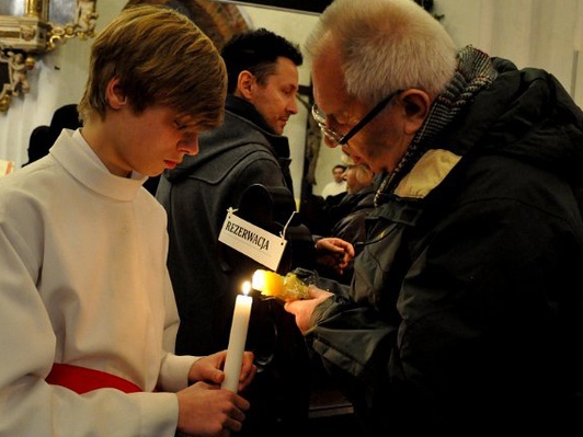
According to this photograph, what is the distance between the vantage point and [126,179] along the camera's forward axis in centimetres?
160

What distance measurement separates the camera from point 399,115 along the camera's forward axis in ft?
5.06

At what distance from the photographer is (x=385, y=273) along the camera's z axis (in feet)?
4.92

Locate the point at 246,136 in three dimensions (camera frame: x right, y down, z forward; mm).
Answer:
(-146, -264, 2682)

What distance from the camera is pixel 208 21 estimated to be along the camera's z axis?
31.0 ft

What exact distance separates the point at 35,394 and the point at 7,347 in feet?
0.30

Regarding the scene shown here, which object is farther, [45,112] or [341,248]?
[45,112]

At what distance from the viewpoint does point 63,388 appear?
1400 mm

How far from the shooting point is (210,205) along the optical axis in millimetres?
2553

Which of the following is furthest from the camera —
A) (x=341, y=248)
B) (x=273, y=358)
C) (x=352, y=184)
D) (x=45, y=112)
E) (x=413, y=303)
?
(x=45, y=112)

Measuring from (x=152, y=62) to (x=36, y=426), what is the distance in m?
0.65

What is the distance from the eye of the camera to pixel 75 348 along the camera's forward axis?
1.46m

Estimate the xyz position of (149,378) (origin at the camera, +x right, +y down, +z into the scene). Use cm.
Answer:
(-28, 31, 162)

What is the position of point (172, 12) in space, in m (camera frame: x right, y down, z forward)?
(-0.23, -0.39, 1.59)

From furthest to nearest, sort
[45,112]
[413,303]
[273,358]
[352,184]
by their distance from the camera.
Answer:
[45,112] > [352,184] > [273,358] > [413,303]

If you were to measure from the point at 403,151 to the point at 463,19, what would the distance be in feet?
10.2

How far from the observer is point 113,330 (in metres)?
1.52

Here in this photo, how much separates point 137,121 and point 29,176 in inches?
8.5

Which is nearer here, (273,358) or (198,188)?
(273,358)

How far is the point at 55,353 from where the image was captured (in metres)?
1.44

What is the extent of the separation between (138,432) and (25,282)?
0.32 m

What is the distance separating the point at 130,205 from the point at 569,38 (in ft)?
9.88
